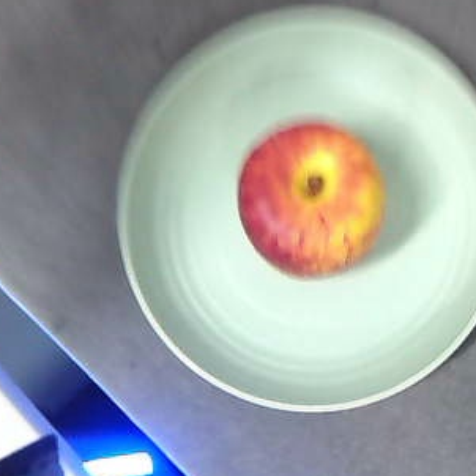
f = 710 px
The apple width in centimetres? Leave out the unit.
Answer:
6.6
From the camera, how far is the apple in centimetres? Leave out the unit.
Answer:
32.2
